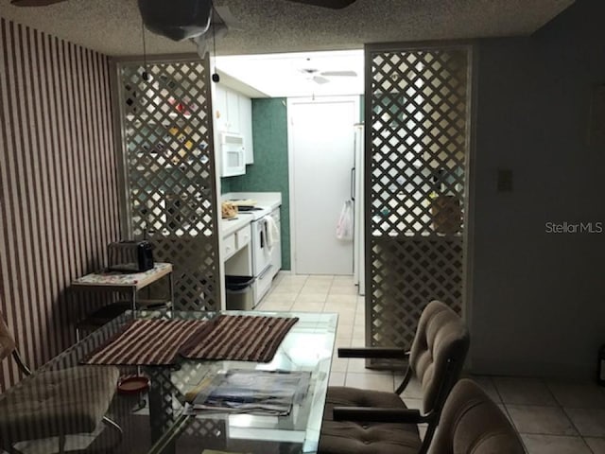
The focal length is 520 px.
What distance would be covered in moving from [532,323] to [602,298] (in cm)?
44

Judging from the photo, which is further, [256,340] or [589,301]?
[589,301]

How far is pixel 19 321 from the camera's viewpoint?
2.58m

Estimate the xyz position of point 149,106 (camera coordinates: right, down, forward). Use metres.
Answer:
(-1.05, -0.83, 3.58)

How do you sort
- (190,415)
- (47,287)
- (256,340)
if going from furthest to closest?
(47,287)
(256,340)
(190,415)

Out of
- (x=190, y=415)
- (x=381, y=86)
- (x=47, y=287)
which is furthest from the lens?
(x=381, y=86)

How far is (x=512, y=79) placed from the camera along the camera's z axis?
123 inches

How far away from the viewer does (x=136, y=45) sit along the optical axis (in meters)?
3.14

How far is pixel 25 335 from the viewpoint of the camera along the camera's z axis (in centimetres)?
263

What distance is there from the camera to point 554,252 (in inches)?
127

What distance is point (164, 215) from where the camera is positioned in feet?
11.9

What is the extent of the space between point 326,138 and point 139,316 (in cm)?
387

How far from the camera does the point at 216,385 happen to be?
1.73 meters

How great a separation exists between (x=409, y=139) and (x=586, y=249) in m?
1.28

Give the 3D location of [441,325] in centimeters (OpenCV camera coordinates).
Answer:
(51, 36, 189)

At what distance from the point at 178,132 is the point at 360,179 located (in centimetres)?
220

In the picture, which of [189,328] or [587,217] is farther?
[587,217]

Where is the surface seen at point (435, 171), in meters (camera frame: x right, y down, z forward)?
(0.85, -0.35, 3.33)

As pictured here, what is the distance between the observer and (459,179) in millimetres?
3314

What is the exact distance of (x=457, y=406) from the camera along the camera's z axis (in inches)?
51.2

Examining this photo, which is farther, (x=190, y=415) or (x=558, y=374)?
(x=558, y=374)

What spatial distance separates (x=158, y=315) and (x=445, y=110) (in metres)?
2.13

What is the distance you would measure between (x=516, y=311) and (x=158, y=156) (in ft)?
8.41
